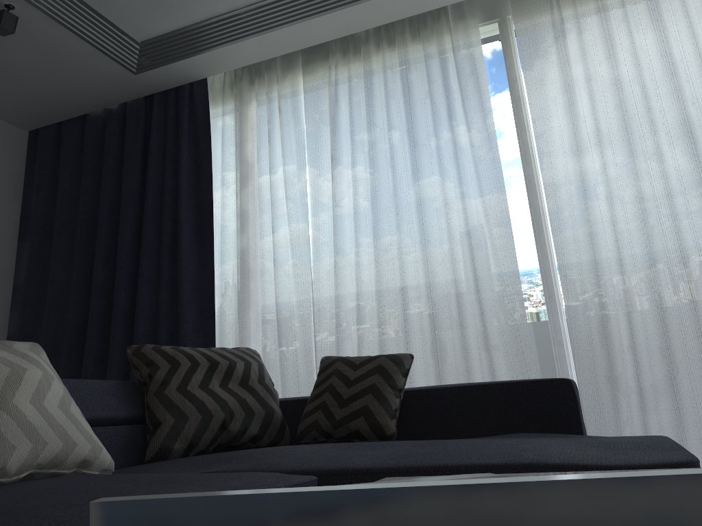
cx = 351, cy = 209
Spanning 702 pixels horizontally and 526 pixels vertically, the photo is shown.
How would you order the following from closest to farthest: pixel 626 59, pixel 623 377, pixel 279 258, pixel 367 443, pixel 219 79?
pixel 367 443 < pixel 623 377 < pixel 626 59 < pixel 279 258 < pixel 219 79

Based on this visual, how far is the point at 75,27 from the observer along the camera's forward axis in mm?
3339

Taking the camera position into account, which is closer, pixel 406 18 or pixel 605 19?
pixel 605 19

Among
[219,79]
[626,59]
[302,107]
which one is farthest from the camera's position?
[219,79]

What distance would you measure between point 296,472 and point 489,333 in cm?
156

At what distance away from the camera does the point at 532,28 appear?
3205 mm

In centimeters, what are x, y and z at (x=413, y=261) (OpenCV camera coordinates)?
(33, 28, 320)

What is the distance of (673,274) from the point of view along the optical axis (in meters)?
2.65

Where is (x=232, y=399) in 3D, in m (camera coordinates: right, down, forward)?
(-0.44, 0.72, 2.28)

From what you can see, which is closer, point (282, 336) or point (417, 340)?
point (417, 340)

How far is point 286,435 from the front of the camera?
238cm

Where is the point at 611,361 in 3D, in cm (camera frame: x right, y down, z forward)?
(112, 65, 260)

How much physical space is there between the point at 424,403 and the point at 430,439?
0.13m

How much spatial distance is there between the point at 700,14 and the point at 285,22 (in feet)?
6.96

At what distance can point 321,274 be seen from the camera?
3341 millimetres

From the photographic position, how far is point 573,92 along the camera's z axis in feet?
9.77

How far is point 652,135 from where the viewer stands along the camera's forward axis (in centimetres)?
282

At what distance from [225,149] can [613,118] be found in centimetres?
225

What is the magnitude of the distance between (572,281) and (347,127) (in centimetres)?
154

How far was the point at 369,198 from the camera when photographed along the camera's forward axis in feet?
11.1

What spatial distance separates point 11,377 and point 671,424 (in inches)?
95.0

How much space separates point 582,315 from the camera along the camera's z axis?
275 cm

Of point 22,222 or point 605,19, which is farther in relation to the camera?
point 22,222
